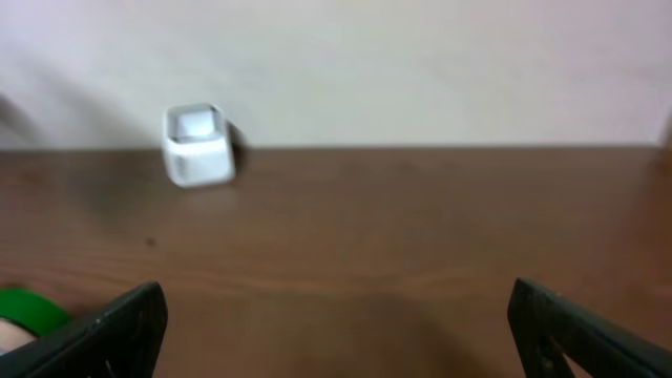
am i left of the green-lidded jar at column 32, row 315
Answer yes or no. no
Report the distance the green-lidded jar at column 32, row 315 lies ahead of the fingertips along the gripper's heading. 104 millimeters.
